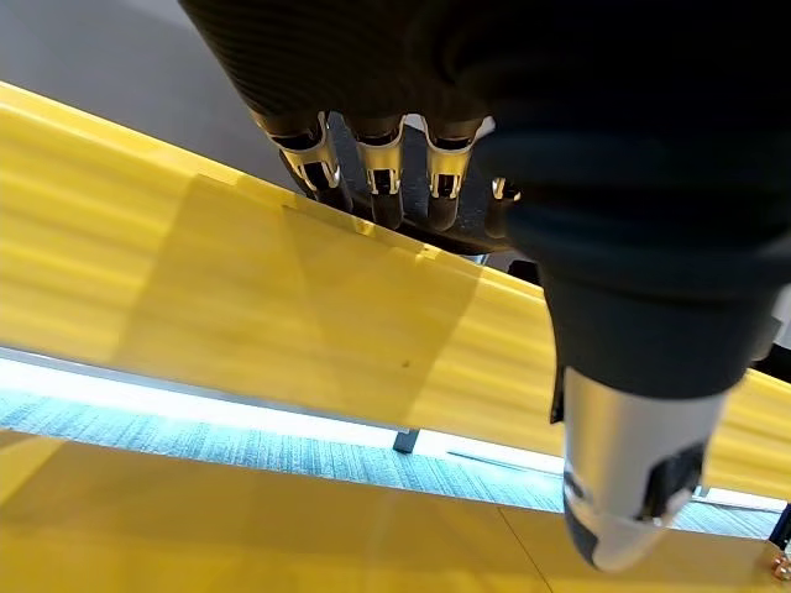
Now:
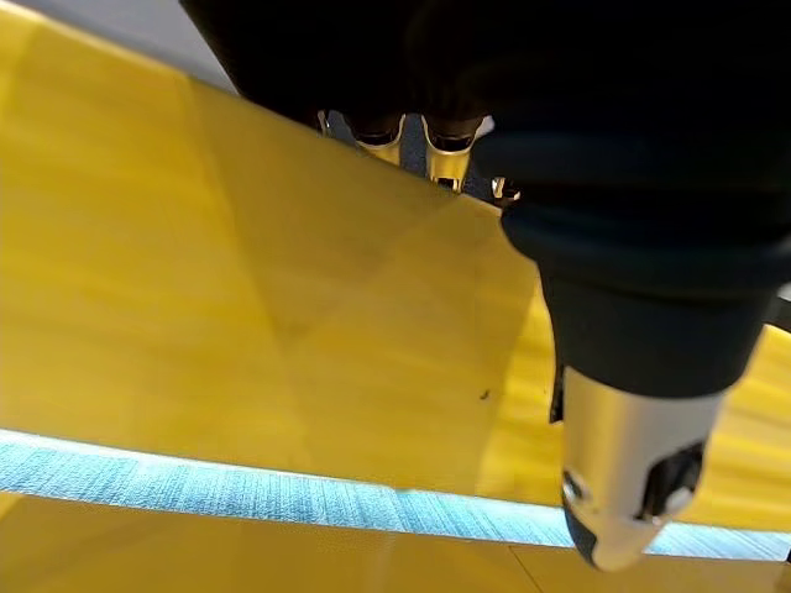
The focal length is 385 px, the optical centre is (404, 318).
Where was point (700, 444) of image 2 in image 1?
on the gripper
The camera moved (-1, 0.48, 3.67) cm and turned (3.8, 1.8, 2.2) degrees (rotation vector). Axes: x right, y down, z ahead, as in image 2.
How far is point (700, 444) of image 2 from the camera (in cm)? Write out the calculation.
Same point in image 1: it moves with the camera, so can't triangulate
Depth by eye ≈ 6.5 cm
